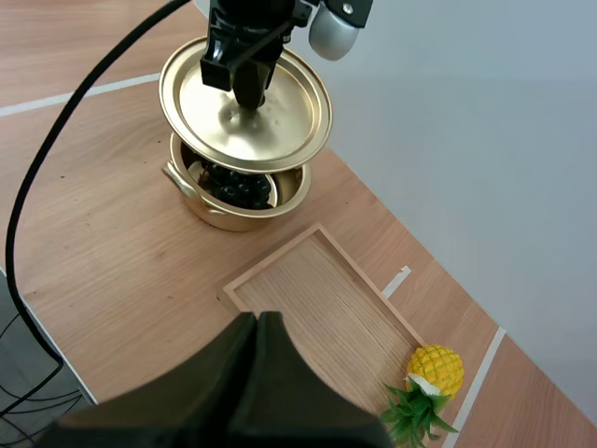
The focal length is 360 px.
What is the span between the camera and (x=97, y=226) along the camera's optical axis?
378 millimetres

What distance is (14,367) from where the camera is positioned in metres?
0.862

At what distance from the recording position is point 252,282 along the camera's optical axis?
0.406 meters

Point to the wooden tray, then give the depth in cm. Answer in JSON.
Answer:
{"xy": [317, 308], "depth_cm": 42.2}

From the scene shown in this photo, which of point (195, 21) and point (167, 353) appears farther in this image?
point (195, 21)

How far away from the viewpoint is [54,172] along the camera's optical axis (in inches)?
15.27

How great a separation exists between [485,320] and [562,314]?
0.320 feet

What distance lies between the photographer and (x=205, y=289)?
390mm

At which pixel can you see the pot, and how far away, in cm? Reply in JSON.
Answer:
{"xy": [218, 211], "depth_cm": 37.8}

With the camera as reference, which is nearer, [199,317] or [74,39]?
[199,317]

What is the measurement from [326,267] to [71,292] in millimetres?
277

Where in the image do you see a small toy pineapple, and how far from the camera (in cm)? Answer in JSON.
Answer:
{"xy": [426, 383], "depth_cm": 36.6}

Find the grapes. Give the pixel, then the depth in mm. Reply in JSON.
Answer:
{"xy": [238, 188], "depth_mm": 410}

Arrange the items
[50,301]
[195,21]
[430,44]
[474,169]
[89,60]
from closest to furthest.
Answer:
[50,301] < [430,44] < [474,169] < [89,60] < [195,21]

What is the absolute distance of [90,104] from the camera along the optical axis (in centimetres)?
45.1

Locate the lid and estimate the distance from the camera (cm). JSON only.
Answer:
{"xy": [280, 119], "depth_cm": 37.2}

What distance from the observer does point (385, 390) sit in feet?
1.320

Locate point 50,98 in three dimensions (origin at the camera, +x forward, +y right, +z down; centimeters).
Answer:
(43.2, -30.2, -15.6)

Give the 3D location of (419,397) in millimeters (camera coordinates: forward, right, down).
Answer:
(360, 119, 170)

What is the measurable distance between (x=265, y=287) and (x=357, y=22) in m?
0.282

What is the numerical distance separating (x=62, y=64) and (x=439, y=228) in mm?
558

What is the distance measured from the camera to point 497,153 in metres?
0.428
